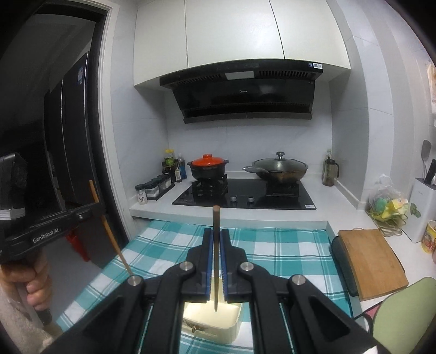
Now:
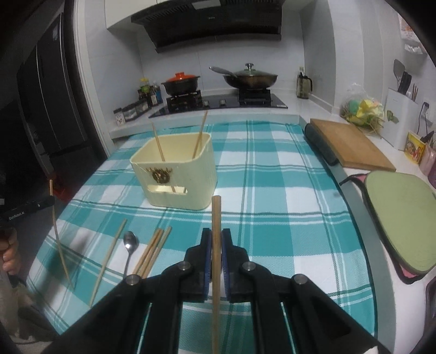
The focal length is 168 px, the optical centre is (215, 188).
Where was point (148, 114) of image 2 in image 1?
[172, 196]
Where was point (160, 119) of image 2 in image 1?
[184, 210]
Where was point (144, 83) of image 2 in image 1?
[169, 155]
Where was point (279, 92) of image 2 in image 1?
[305, 177]
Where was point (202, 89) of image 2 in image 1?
[229, 171]
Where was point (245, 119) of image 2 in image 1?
[273, 227]
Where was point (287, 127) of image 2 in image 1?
[313, 235]
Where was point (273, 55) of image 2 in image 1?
[301, 136]
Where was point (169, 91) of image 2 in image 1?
[195, 175]
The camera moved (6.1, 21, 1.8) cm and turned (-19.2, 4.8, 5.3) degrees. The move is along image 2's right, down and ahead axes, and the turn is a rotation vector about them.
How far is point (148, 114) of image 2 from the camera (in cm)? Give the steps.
In image 1: (172, 196)
Lens distortion: too large to triangulate
Depth ~ 93.3 cm
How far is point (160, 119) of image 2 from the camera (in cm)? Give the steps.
In image 1: (184, 210)
Lens distortion: too large to triangulate
Depth ~ 77.1 cm
